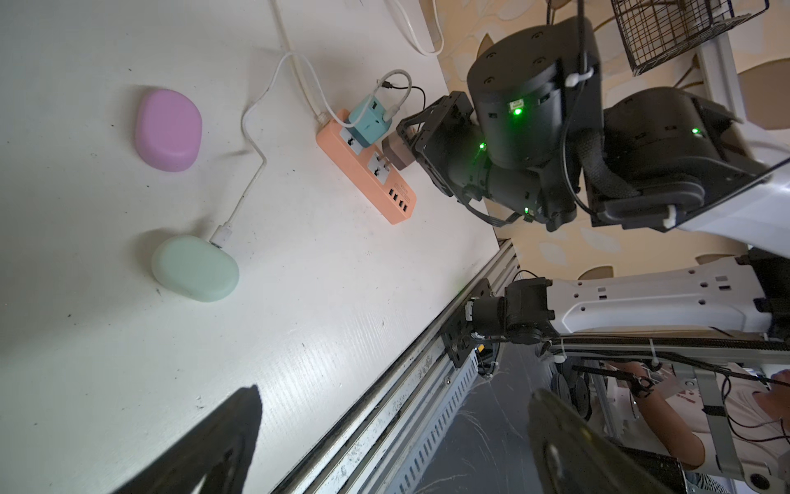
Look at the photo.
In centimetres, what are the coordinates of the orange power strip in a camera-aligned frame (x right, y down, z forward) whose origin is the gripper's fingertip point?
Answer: (-3.9, -14.1, 26.2)
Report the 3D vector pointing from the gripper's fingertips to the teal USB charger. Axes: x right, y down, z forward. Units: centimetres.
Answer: (-2.8, -18.5, 23.1)
